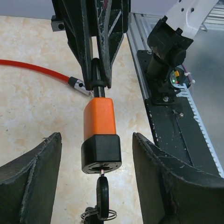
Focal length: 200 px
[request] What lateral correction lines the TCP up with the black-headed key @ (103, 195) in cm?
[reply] right by 0.4 cm
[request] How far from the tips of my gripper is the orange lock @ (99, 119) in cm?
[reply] 3.5 cm
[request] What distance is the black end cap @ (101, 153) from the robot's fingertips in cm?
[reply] 4.2 cm
